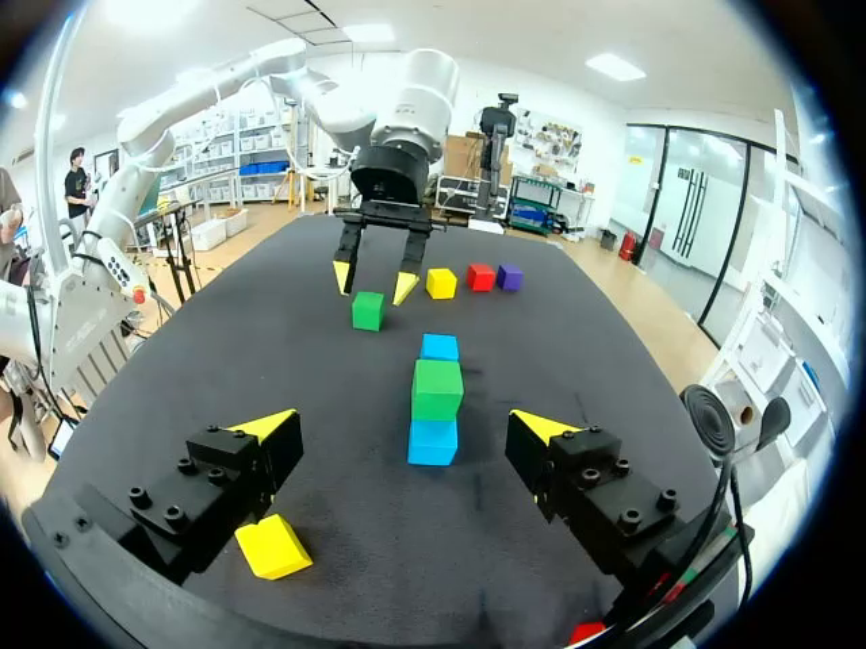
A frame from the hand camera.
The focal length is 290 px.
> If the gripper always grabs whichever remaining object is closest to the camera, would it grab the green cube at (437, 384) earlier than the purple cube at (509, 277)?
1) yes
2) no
1)
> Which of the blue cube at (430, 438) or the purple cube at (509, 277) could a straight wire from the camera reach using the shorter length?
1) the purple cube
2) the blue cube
2)
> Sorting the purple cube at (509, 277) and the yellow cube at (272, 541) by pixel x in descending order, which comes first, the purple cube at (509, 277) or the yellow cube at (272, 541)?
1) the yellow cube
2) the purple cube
2)
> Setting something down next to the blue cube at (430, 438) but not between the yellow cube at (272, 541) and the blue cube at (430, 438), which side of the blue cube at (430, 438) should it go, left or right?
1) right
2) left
1)
